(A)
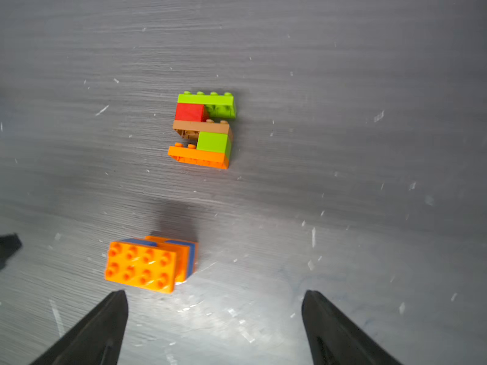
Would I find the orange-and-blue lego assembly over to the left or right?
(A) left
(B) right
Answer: A
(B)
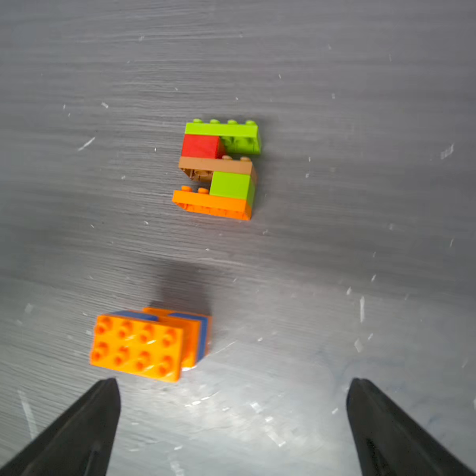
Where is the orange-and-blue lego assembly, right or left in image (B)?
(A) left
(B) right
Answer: A
